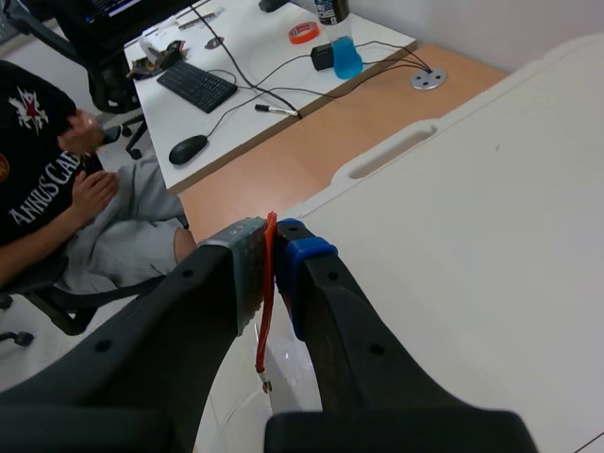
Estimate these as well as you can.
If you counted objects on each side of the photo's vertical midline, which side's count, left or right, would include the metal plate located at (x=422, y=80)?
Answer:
right
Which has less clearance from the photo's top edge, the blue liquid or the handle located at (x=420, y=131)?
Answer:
the blue liquid
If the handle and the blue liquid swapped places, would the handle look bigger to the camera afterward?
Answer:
no
